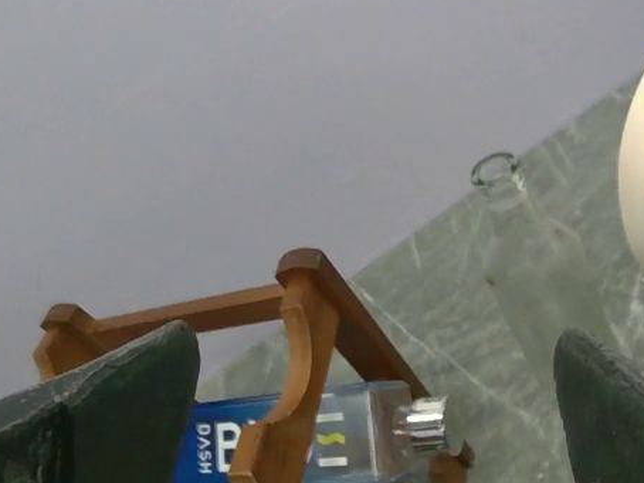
The distance from the fingertips to the blue-labelled bottle at <382, 428> is 21.6 cm.
